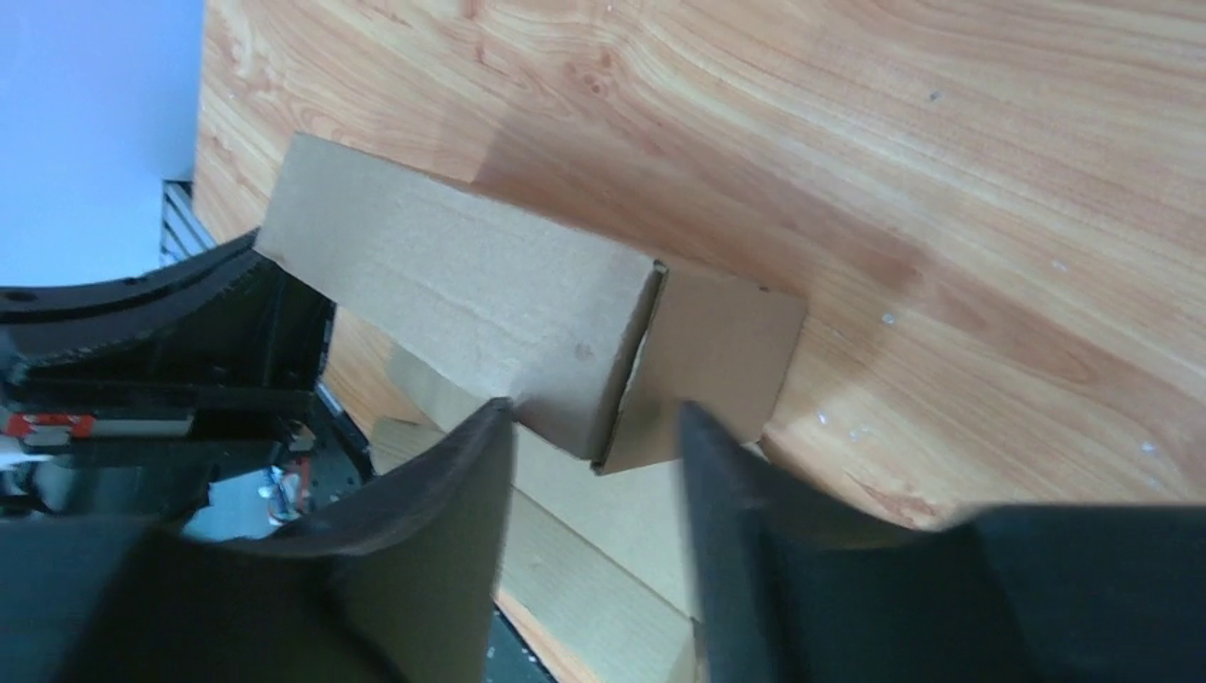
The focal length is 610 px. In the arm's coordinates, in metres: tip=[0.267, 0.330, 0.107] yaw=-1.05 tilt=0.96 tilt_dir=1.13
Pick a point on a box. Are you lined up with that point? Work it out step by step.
Box: pixel (546, 316)
Where the gripper would land if it went straight down: (572, 411)
Error right in the image ≈ 0.000 m
Error up in the image ≈ 0.024 m
Image right, in the arm's axes = (cos(yaw), sin(yaw)) = (cos(-1.05), sin(-1.05)) = (0.498, -0.867)
Image up, in the arm's axes = (-sin(yaw), cos(yaw)) = (0.867, 0.498)
Move = error right × image right + error up × image up = 0.000 × (0.498, -0.867) + 0.024 × (0.867, 0.498) = (0.021, 0.012) m
Target = tip + move = (0.267, 0.330) + (0.021, 0.012) = (0.288, 0.342) m
Length of the move = √(0.021² + 0.012²) = 0.024 m
Lined up (within 0.02 m)? 0.024 ≥ 0.02, so no
